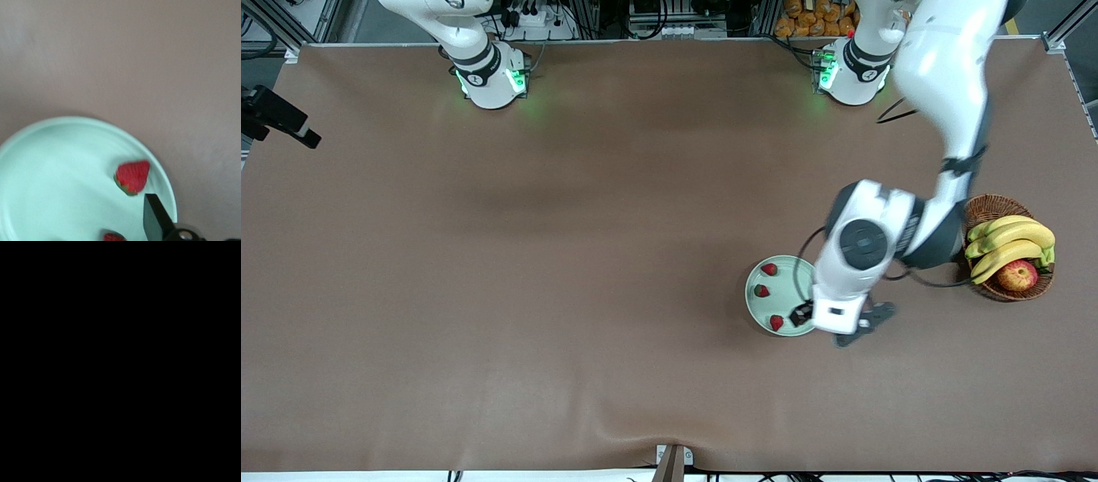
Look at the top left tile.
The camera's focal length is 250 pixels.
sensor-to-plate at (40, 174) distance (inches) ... 10.5
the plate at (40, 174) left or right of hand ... left
